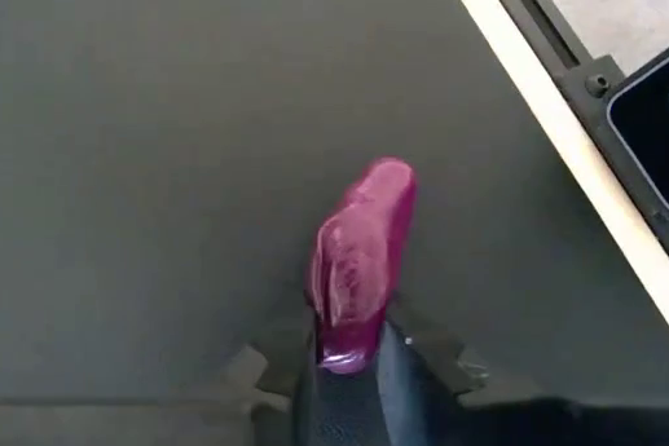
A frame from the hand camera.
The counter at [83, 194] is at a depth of 114 mm.
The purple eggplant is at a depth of 95 mm.
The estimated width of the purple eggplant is 21 mm.
